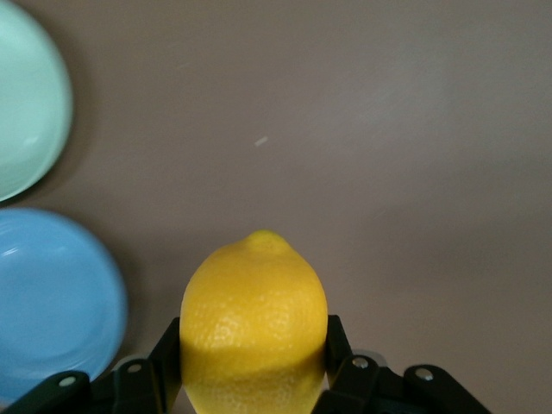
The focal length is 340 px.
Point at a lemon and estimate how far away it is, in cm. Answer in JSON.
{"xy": [254, 312], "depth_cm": 11.6}
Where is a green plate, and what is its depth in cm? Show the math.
Position in the image: (35, 85)
Edges: (36, 22), (36, 182)
Size in pixels = 182 - 22 = 160 px
Actual size ≈ 15.2 cm
Depth = focal length · actual size / size in pixels = 340 · 15.2 / 160 = 32.3 cm
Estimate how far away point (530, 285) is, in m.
0.364
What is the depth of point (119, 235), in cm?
34.8
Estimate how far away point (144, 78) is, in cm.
33.5
